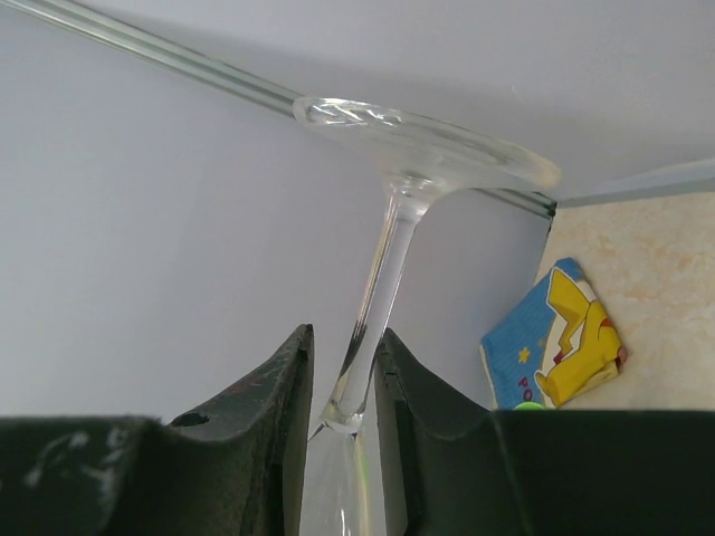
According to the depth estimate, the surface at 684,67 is 0.378 m from the camera.
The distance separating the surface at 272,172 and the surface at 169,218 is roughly 0.175 m.
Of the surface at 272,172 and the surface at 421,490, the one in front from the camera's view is the surface at 421,490.
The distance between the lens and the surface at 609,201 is 0.652 m.
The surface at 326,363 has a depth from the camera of 0.756 m.
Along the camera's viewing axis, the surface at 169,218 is 0.673 m out.
